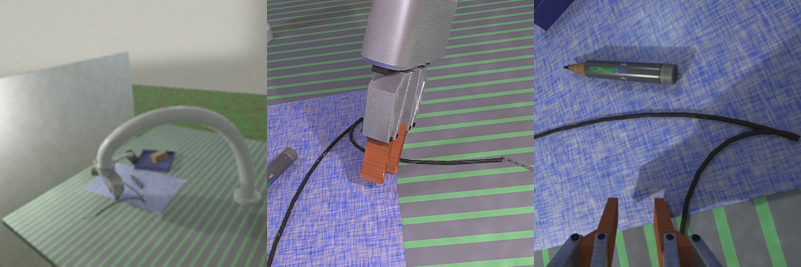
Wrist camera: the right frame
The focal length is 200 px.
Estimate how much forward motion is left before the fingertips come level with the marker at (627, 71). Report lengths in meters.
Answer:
I'd say 0.029 m.
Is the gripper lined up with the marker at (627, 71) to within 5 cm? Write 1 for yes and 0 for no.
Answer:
0
